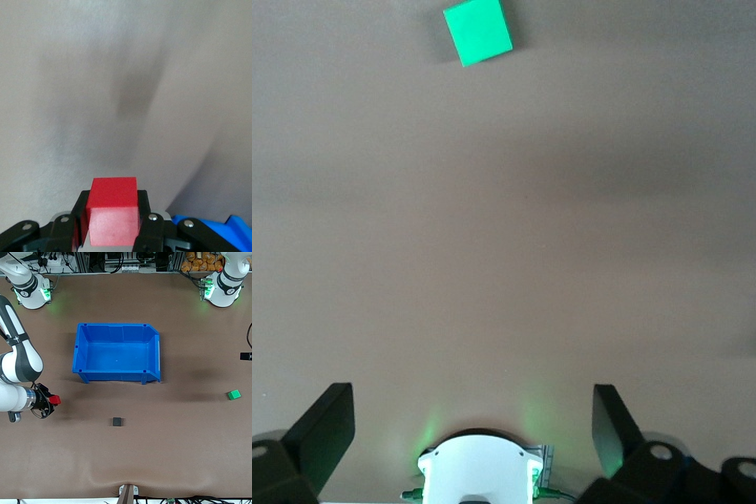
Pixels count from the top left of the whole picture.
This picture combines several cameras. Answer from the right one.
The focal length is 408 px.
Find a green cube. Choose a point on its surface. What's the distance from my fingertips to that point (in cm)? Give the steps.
Where the fingertips would meet: pixel (473, 409), depth ≈ 16.4 cm
Green cube: pixel (477, 33), depth ≈ 25.5 cm
Forward = object depth − fingertip depth = 25.5 − 16.4 = 9.1 cm
Right of the fingertips ≈ -0.4 cm
Down from the fingertips ≈ -20.3 cm
Distance = √(forward² + right² + down²) = √(9.1² + (-0.4)² + (-20.3)²) = 22.2 cm
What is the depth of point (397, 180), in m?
0.353
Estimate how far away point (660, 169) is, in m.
0.341
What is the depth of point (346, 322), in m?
0.456
